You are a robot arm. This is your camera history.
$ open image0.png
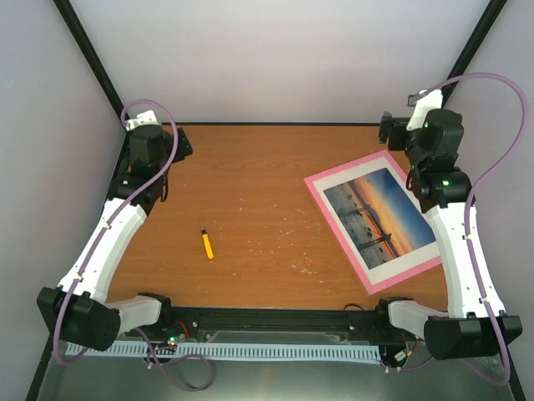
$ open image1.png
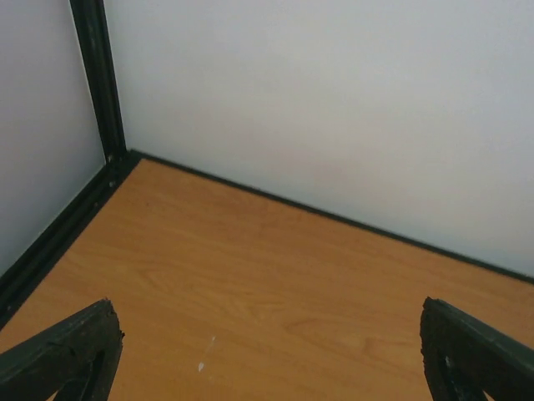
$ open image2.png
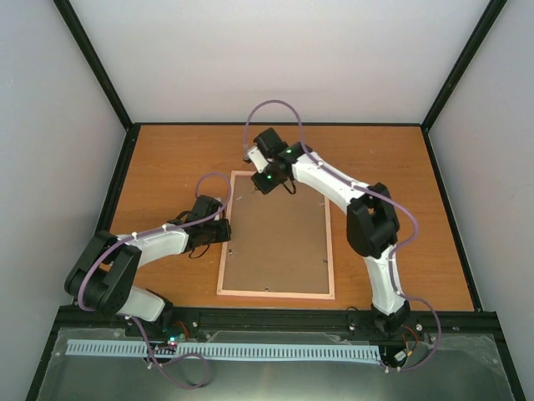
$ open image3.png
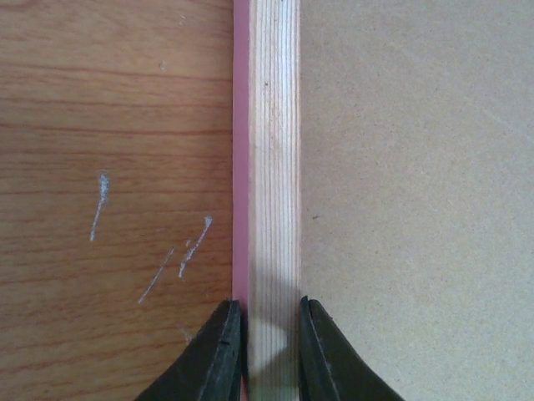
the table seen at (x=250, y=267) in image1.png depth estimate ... 18.7 in
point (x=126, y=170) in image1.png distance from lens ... 22.3 in
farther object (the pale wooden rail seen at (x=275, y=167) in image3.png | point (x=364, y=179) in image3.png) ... point (x=364, y=179) in image3.png
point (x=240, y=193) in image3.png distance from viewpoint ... 3.6 in
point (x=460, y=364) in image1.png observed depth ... 2.9 in
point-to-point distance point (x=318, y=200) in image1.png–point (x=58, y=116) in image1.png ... 16.6 in
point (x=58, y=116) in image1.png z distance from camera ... 17.9 in
